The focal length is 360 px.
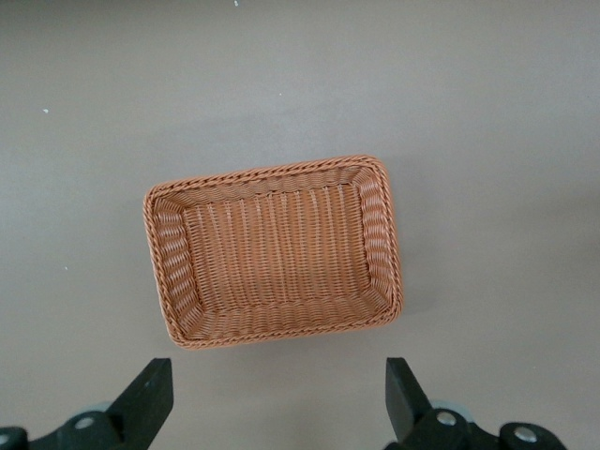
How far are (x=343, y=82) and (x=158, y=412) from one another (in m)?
0.508

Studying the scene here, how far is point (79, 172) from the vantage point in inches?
21.89

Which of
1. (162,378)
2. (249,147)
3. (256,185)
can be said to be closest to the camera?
(162,378)

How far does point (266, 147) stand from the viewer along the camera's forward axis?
551mm

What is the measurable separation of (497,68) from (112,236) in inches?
25.17

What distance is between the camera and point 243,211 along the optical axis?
55.7cm

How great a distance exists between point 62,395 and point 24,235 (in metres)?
0.268

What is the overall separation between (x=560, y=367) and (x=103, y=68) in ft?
2.810

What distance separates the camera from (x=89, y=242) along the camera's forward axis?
1.862ft

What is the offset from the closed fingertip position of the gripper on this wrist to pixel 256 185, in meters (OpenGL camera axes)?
(-0.056, 0.125, -0.353)

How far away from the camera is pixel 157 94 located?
542 mm

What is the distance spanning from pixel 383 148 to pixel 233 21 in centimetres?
29.0

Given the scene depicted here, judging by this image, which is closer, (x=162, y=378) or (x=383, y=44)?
(x=162, y=378)

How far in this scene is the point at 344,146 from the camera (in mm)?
550

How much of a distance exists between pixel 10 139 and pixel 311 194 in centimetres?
46.7

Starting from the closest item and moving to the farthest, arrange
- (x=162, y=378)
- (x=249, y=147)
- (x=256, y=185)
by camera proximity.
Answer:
(x=162, y=378) → (x=256, y=185) → (x=249, y=147)

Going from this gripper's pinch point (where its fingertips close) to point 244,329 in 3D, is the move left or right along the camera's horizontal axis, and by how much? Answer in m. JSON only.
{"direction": "left", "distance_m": 0.077}

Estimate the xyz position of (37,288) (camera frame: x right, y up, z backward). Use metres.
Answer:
(-0.425, -0.095, -0.576)

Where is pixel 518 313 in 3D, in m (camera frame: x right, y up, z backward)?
(0.346, -0.136, -0.578)

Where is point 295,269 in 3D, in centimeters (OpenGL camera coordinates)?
(-1.1, -6.3, -56.9)

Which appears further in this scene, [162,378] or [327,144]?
[327,144]

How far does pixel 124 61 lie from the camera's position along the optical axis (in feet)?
1.762

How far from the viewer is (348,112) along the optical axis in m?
0.545

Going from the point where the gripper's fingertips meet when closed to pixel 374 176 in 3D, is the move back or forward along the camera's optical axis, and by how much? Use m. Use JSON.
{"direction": "forward", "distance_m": 0.337}

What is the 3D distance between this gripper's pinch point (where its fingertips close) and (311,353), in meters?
0.445

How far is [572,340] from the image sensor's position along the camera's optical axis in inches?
22.93
